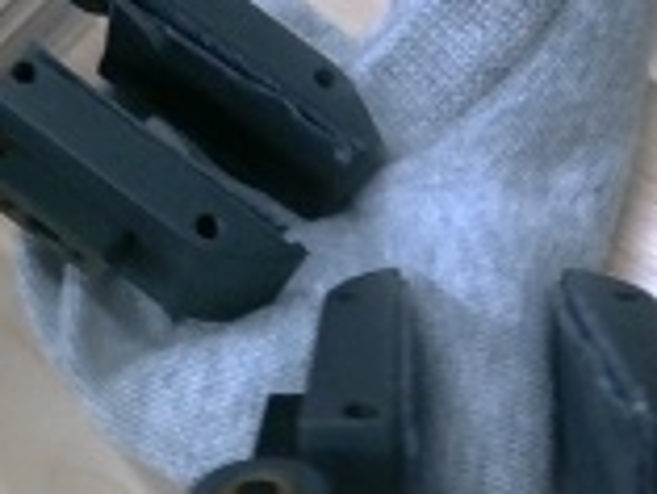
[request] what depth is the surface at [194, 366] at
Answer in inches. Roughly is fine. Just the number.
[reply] 4
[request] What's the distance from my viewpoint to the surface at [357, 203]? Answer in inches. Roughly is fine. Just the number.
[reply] 5
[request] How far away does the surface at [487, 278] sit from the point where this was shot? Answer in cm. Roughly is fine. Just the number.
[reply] 9
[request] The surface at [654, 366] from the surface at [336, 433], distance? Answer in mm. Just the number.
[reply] 27
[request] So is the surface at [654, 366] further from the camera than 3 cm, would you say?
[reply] Yep.
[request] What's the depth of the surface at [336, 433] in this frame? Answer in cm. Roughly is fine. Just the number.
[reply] 7
